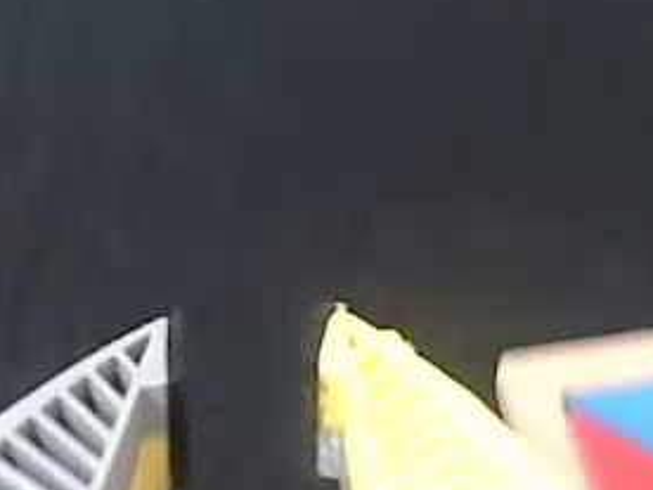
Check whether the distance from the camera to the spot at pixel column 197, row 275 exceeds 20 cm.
yep
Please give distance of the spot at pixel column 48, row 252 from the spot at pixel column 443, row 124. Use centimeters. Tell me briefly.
My estimate is 10.9 cm.
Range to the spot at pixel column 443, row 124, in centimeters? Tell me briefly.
I'd say 28.9 cm.
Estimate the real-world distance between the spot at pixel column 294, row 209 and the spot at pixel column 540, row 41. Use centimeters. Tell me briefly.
Looks like 9.0 cm.
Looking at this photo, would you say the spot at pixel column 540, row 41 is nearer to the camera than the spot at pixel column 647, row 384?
nope
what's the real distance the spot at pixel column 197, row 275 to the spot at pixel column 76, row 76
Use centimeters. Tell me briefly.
~8.2 cm
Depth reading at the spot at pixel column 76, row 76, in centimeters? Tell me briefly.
I'd estimate 30.6 cm.
